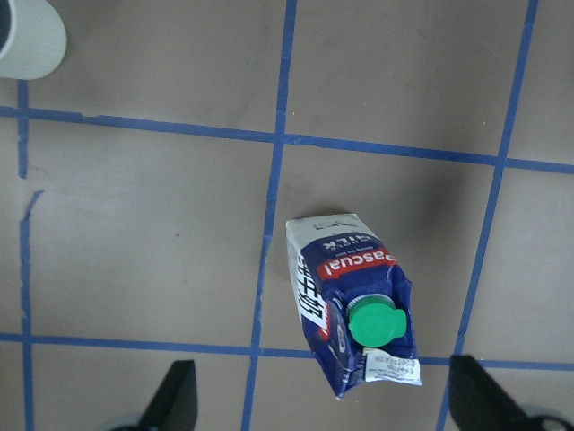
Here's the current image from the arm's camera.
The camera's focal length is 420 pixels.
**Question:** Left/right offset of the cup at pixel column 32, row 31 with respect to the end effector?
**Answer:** Around 20.9 centimetres left.

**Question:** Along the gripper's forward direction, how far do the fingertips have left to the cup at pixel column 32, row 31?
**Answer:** Approx. 17.7 centimetres.

